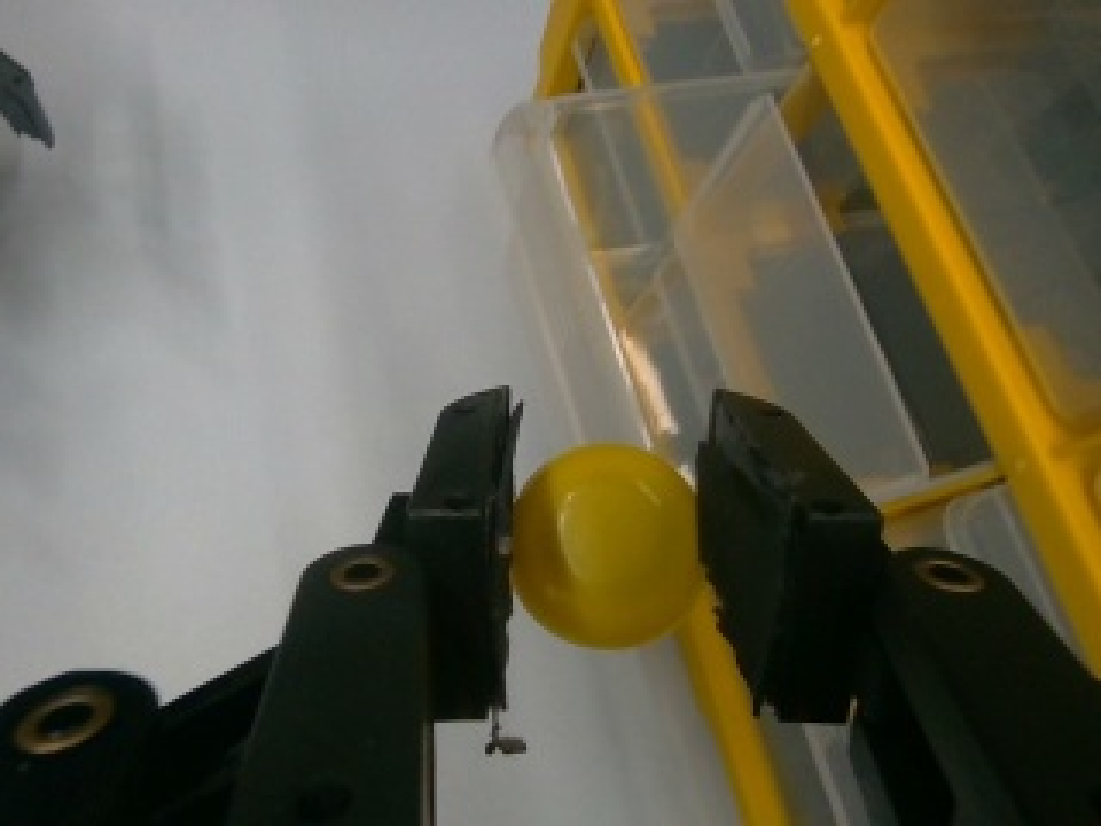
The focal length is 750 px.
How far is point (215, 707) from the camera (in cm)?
6.4
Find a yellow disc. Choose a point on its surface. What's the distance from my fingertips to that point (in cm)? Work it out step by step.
Where the fingertips would meet: at (594, 456), depth ≈ 11.2 cm
Yellow disc: at (603, 524), depth ≈ 8.4 cm
Ahead = object depth − fingertip depth = 8.4 − 11.2 = -2.8 cm
Right of the fingertips ≈ -0.1 cm
Down from the fingertips ≈ 0.6 cm
Straight-line distance = √(ahead² + right² + down²) = √((-2.8)² + (-0.1)² + 0.6²) = 2.9 cm
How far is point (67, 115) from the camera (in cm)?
37.6
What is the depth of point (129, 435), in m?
0.33
